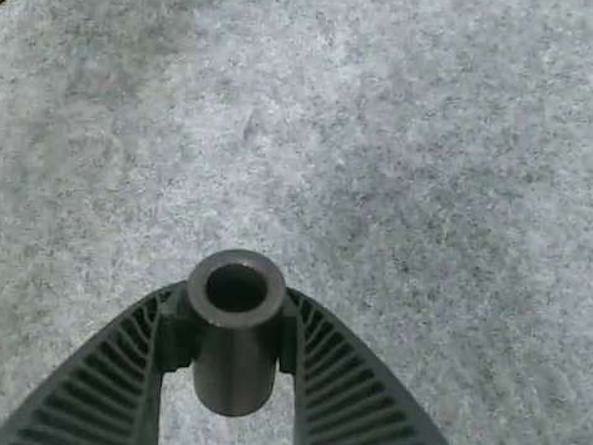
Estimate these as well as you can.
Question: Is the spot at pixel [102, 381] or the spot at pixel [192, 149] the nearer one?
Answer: The spot at pixel [102, 381], it seems.

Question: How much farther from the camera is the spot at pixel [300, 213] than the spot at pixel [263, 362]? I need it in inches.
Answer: Around 4.5 in deeper.

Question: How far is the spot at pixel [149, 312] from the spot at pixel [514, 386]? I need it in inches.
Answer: They're about 5.6 in apart.

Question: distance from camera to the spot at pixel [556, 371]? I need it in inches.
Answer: Maybe 7.9 in.

